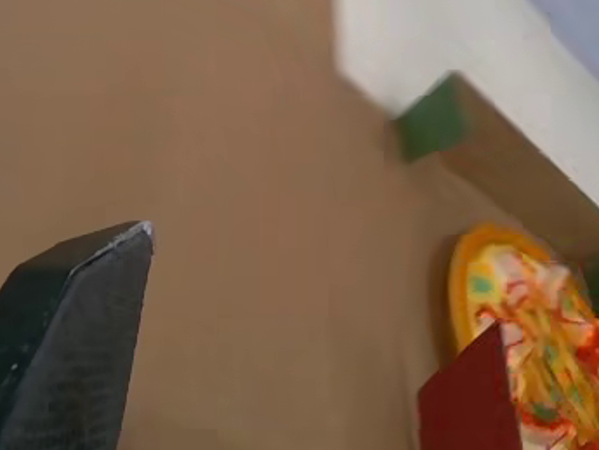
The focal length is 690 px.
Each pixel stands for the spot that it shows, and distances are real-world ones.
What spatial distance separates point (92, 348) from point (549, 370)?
287 millimetres

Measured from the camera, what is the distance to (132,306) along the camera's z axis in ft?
0.310

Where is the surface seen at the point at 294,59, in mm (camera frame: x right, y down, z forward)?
(-2, -81, 328)

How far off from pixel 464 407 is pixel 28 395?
0.210 meters

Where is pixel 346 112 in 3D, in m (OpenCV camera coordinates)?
(0.024, -0.057, 0.342)

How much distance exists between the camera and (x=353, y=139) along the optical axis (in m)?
0.334

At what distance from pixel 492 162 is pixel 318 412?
0.751 ft

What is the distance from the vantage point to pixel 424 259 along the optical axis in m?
0.331

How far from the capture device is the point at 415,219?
1.130 ft

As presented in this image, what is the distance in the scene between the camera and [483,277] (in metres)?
0.324

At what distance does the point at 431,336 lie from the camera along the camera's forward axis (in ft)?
0.998

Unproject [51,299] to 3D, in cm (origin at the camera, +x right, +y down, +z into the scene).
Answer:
(-2.6, 0.8, 7.2)

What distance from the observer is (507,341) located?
12.14 inches

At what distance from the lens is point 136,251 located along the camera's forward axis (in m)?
0.096

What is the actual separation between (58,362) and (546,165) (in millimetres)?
386

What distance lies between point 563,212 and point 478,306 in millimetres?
166

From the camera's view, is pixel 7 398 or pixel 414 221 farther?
pixel 414 221

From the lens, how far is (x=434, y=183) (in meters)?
0.378
